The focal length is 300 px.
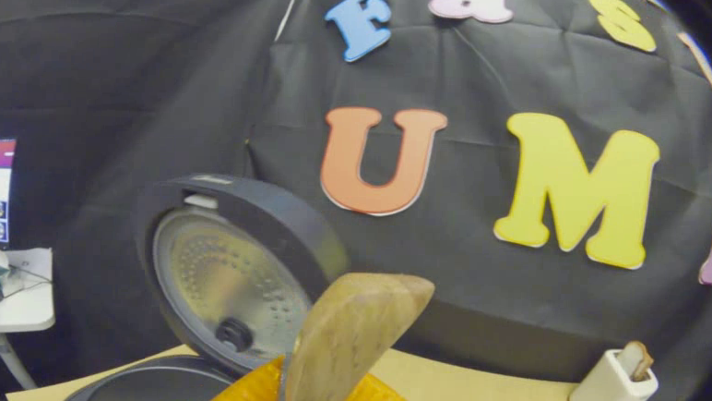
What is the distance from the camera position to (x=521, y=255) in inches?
21.91

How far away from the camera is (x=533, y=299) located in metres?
0.524

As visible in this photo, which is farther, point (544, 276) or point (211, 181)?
point (544, 276)

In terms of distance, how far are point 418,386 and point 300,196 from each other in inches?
24.75

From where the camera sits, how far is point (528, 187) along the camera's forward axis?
565mm

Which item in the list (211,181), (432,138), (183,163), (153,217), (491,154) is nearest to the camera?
(211,181)

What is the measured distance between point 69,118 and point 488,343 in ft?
4.865

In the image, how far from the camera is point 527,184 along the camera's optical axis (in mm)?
566

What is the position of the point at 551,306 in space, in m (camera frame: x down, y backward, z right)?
(0.237, -0.499, 0.434)

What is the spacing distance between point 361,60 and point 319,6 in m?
0.420

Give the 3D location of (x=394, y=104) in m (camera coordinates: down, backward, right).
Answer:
(-0.289, -0.756, 0.108)

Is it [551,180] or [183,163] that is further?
[183,163]

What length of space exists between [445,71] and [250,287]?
734 millimetres

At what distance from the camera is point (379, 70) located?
2.588 ft

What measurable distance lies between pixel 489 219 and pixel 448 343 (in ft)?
1.119

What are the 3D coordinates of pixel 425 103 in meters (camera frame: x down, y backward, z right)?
(-0.283, -0.714, 0.184)

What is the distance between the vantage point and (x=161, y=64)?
74.4 centimetres

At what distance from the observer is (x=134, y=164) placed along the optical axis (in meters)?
0.734

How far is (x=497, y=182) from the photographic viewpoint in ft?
1.985

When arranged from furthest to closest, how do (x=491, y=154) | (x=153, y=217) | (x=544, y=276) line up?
(x=491, y=154) > (x=544, y=276) > (x=153, y=217)

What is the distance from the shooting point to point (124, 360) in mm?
673

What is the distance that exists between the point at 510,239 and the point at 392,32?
0.728m

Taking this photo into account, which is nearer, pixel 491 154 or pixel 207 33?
pixel 491 154
